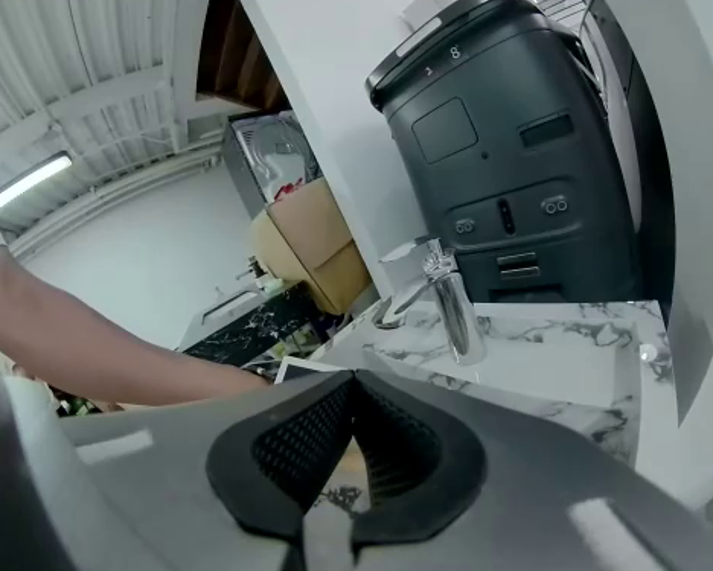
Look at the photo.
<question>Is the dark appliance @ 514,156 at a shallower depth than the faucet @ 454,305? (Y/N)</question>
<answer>N</answer>
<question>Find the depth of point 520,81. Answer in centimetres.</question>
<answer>Looks like 30.1 cm.</answer>
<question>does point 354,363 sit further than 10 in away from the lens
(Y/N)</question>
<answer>Y</answer>
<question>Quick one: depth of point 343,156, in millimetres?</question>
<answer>It's about 700 mm away.</answer>
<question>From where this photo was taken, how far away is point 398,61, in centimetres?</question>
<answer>Maybe 38.8 cm.</answer>
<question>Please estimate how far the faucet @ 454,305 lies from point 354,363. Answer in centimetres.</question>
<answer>Roughly 23.9 cm.</answer>
